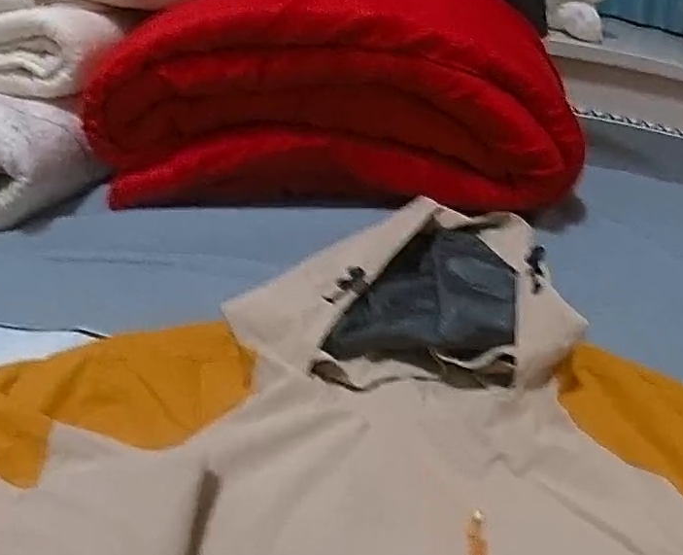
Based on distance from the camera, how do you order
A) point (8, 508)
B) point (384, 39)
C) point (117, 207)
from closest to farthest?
point (8, 508) < point (384, 39) < point (117, 207)

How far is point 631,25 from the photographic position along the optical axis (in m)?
1.344

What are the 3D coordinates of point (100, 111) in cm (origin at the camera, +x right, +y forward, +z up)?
(-27.5, 64.9, 20.8)

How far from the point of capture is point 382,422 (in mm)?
382

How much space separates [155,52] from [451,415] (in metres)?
0.476

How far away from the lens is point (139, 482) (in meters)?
0.335

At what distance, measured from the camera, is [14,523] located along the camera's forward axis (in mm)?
300

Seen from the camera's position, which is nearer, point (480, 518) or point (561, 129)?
point (480, 518)

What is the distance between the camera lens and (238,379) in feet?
1.404

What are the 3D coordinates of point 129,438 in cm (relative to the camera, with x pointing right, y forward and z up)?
(-14.7, 38.4, -10.5)

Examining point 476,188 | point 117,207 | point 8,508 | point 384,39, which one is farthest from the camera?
point 117,207

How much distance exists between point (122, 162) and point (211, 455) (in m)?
0.472

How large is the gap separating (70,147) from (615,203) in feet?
2.261

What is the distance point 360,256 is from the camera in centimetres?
50.9

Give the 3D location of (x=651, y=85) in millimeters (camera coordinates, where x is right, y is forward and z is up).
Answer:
(541, 946, 380)

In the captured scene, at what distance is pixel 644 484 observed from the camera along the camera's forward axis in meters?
0.330

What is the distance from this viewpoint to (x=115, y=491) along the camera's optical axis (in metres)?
0.329

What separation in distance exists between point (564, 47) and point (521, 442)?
2.778 ft

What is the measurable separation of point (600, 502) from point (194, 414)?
27.6 cm

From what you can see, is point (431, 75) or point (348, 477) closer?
point (348, 477)

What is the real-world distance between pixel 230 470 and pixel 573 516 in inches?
8.33

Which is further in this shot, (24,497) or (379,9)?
(379,9)

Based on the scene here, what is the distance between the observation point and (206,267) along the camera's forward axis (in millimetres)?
598
